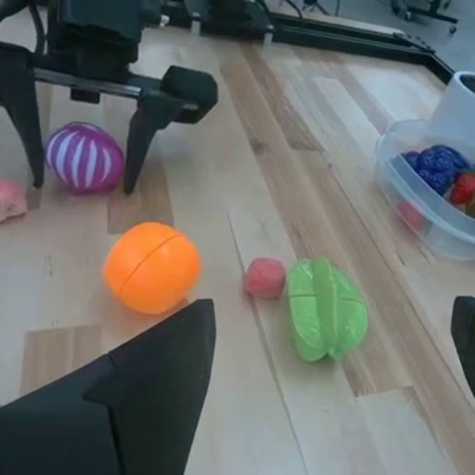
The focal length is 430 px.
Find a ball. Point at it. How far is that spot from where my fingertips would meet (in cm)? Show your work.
Where the fingertips would meet: pixel (336, 314), depth: about 10.9 cm
Ball: pixel (85, 158), depth: about 28.9 cm
Forward = object depth - fingertip depth = 28.9 - 10.9 = 18.0 cm
Right of the fingertips: about -15.3 cm
Down from the fingertips: about -7.4 cm
Distance = sqrt(forward^2 + right^2 + down^2) = sqrt(18.0^2 + (-15.3)^2 + (-7.4)^2) = 24.8 cm
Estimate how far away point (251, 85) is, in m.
0.52
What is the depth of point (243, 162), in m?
0.40
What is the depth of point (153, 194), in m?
0.34
